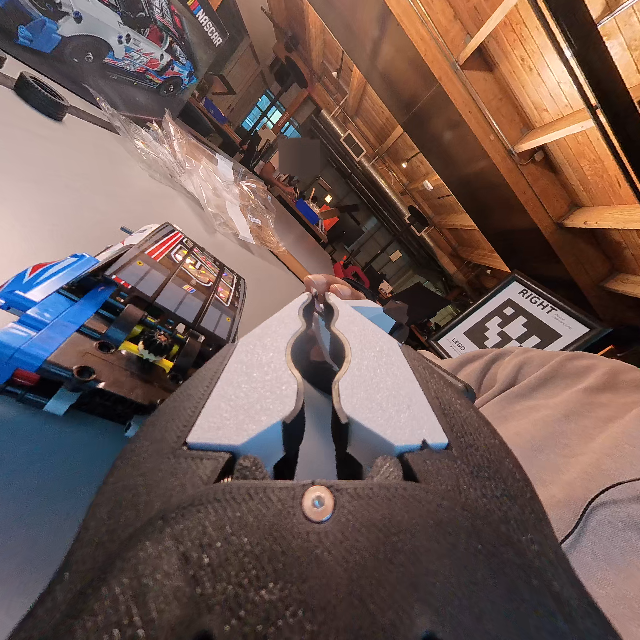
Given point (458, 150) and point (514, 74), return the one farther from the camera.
point (458, 150)
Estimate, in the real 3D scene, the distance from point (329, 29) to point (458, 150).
2.27 meters
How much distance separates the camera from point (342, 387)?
0.08 meters
